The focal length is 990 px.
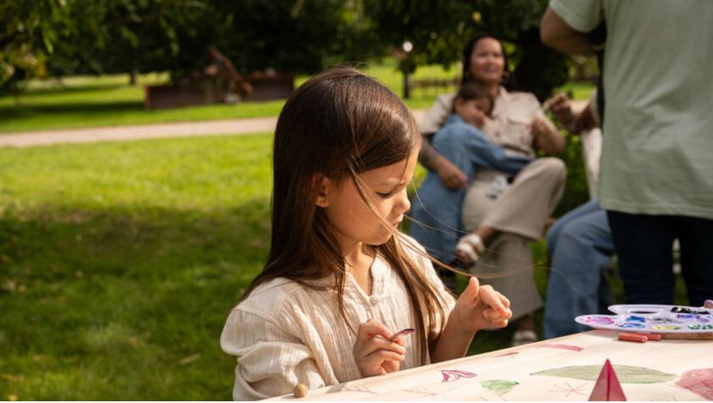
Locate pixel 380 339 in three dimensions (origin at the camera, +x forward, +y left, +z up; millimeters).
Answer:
(1636, -39, -227)

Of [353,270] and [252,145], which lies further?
[252,145]

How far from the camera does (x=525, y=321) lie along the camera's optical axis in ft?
15.2

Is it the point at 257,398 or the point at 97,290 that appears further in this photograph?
the point at 97,290

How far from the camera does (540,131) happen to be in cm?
471

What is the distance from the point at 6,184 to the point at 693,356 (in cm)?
974

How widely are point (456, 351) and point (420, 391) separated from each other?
598 millimetres

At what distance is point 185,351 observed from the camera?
4.71 meters

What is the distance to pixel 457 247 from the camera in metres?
4.36

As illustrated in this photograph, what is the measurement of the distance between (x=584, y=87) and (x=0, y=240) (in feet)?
66.5

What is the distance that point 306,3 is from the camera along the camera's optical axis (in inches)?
930

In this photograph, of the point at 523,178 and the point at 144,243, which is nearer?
the point at 523,178

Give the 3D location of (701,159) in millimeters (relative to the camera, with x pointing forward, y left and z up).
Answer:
(2664, -926, 112)

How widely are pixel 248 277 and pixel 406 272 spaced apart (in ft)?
13.7

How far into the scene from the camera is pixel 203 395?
13.5 feet

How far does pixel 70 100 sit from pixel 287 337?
2651 centimetres

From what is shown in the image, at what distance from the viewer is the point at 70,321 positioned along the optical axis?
5188mm

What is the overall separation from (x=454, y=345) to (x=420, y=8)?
194 inches

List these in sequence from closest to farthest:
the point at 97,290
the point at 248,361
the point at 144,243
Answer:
the point at 248,361 → the point at 97,290 → the point at 144,243

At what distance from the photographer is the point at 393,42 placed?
7164mm

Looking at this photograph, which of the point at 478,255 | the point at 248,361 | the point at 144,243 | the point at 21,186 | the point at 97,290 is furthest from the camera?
the point at 21,186

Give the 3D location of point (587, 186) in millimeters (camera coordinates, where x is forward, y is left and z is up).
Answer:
(6941, -1613, 105)

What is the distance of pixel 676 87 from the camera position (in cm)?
269
